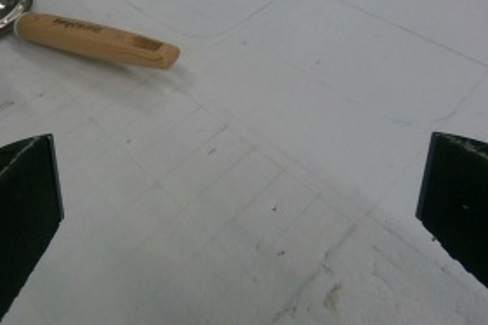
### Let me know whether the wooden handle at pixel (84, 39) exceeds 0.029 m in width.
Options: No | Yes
No

